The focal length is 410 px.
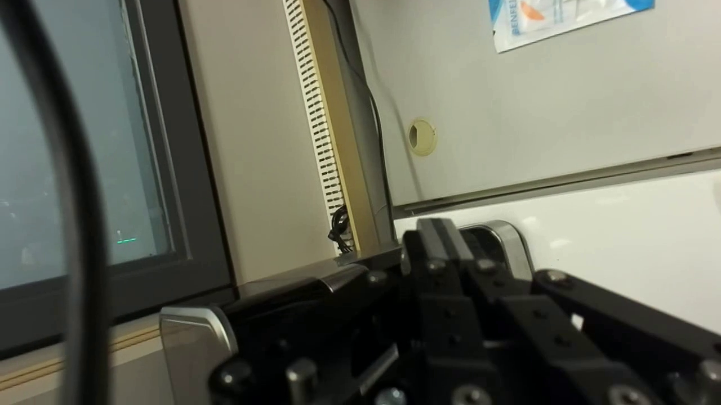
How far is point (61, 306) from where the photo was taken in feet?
1.71

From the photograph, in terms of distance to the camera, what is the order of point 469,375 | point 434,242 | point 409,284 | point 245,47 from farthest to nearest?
1. point 245,47
2. point 434,242
3. point 409,284
4. point 469,375

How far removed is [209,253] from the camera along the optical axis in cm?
63.2

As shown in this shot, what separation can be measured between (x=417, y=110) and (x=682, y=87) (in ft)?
1.26

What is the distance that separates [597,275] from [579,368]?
40.0 cm

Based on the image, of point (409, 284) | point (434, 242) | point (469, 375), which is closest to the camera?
point (469, 375)

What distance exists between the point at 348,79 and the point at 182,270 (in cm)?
44.7

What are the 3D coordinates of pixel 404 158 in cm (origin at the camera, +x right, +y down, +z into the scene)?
(8.1, -8.7, 78.2)

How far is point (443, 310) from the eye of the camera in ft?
0.33

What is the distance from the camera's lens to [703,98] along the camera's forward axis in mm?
457

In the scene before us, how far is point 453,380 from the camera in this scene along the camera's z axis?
0.245 feet

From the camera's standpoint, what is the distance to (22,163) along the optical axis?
541 mm

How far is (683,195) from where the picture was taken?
36.7 centimetres

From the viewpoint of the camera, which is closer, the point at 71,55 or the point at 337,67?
the point at 71,55

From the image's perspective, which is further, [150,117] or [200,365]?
[150,117]

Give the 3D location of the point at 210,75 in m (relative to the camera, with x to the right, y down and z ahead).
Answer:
(-0.248, -0.213, 0.680)

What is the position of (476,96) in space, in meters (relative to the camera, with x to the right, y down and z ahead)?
(0.181, -0.171, 0.655)

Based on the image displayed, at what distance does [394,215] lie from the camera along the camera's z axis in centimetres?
78.9

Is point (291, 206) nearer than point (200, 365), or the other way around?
point (200, 365)

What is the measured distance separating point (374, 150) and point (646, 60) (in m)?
0.44

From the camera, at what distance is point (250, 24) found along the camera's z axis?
736 mm

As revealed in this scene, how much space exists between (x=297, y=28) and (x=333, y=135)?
0.703 ft

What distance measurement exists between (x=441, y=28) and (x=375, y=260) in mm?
455
